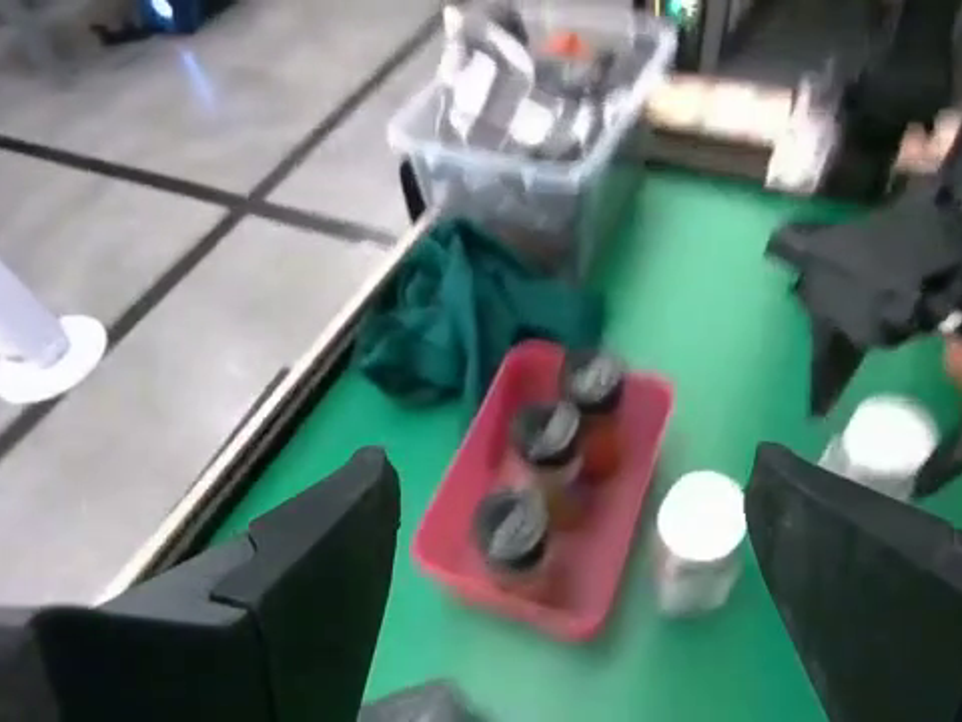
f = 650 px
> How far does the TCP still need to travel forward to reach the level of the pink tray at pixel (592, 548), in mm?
Around 291mm forward.
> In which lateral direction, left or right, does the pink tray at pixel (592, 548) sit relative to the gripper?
My answer: right.
